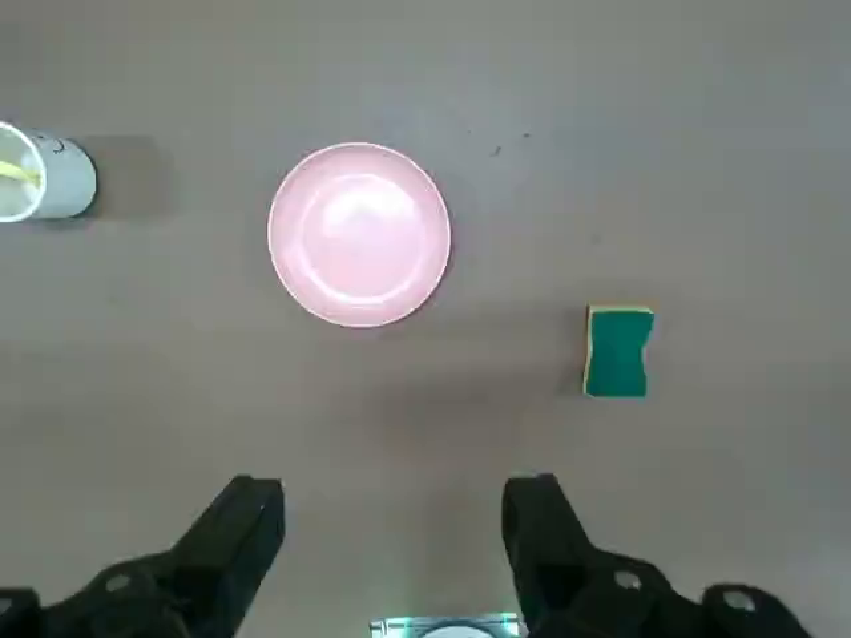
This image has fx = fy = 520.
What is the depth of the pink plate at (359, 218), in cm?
56.3
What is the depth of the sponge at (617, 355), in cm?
59.5
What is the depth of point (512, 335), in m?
0.599
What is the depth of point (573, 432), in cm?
62.1
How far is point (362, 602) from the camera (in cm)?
68.0
